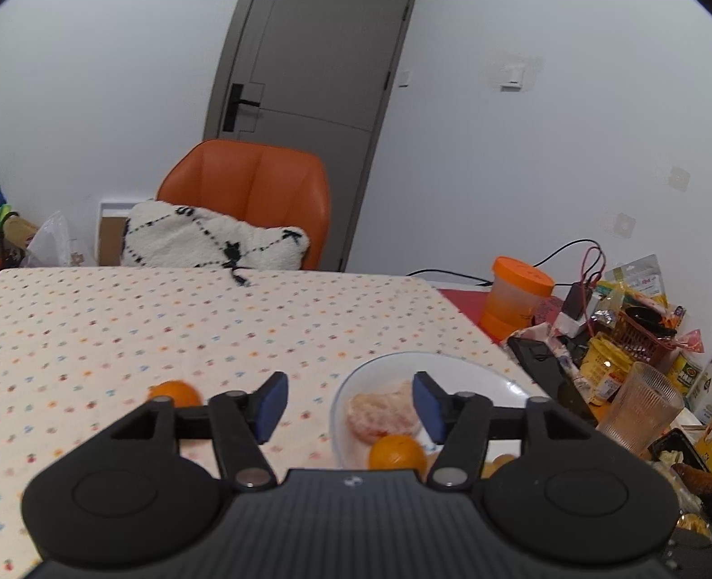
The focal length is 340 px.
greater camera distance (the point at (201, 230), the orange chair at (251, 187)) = The orange chair at (251, 187)
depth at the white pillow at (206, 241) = 0.733 meters
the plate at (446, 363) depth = 0.309 meters
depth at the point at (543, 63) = 0.780 meters
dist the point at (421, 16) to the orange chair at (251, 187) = 1.382 meters
